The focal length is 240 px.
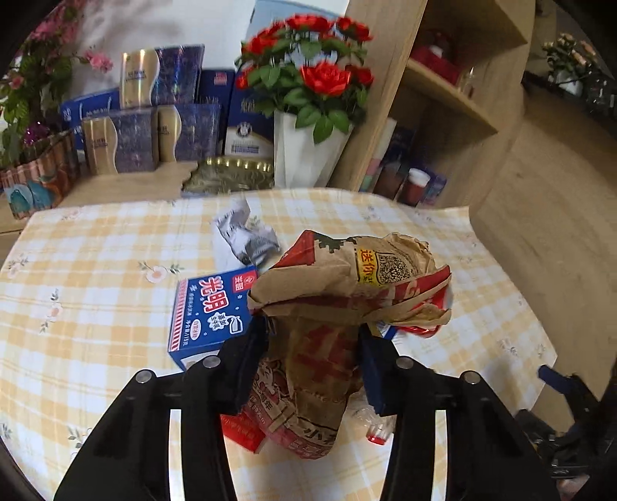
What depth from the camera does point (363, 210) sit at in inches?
20.00

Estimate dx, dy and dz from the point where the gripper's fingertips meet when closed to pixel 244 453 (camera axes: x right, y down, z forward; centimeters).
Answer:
(-5.4, 13.7, 1.8)

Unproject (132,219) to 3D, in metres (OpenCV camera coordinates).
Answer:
(-0.289, -0.060, 0.312)

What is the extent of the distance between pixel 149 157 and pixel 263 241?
45.4 centimetres

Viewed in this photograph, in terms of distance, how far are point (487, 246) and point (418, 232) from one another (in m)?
0.397

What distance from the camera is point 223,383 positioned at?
6.8 centimetres

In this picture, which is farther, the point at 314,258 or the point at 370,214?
the point at 370,214

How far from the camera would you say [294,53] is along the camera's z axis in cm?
29.9

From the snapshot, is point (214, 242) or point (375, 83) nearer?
point (214, 242)

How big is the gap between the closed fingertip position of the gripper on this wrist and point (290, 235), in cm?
26.0

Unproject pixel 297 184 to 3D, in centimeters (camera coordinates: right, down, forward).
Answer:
(-2.0, -15.6, 50.3)

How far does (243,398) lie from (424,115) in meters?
1.002

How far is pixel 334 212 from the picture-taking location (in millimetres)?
471

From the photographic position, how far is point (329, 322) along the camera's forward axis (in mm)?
103

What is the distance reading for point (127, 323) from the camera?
19.9 cm

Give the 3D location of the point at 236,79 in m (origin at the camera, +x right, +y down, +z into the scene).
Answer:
(-0.183, -0.459, 0.469)

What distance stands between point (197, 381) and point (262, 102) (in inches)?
19.11

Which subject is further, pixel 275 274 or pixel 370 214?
pixel 370 214

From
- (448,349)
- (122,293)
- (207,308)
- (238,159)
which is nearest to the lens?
(207,308)

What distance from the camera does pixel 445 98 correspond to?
0.472m

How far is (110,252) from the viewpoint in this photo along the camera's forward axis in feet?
0.838

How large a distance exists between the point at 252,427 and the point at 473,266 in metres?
0.574

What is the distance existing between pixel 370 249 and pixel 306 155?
381 millimetres

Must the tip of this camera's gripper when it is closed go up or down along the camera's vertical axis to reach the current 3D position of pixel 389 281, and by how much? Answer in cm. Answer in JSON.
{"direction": "up", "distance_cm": 2.3}

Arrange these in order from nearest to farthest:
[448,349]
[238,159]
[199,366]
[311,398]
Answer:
[199,366] → [311,398] → [448,349] → [238,159]

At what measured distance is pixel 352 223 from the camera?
1.498ft

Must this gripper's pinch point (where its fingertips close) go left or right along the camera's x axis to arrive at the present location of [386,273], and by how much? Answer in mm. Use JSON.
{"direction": "right", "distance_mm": 40}
